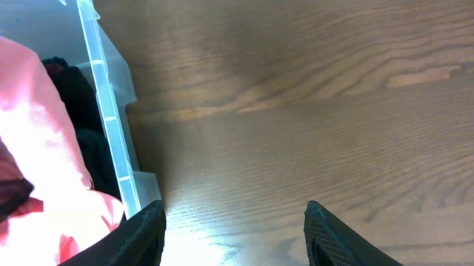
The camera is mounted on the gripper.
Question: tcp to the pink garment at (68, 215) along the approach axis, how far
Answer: Counting only the direction the gripper points, the pink garment at (68, 215) is ahead of the jaw tips by 62 millimetres.

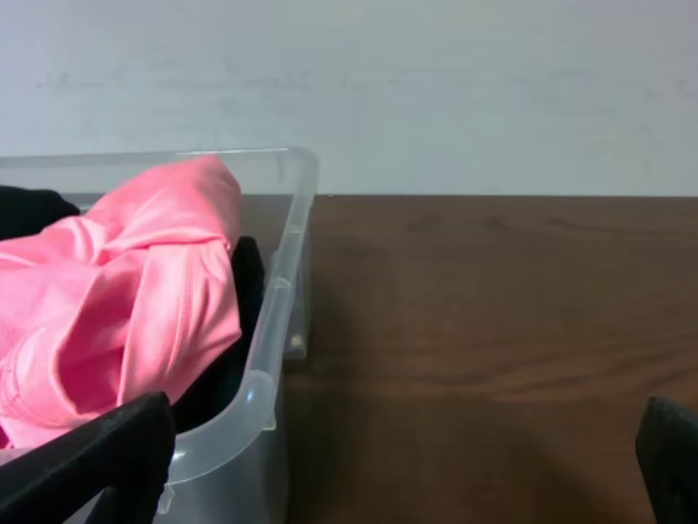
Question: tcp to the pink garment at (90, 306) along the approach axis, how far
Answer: Counting only the direction the gripper points, the pink garment at (90, 306) is ahead of the jaw tips by 62 millimetres.

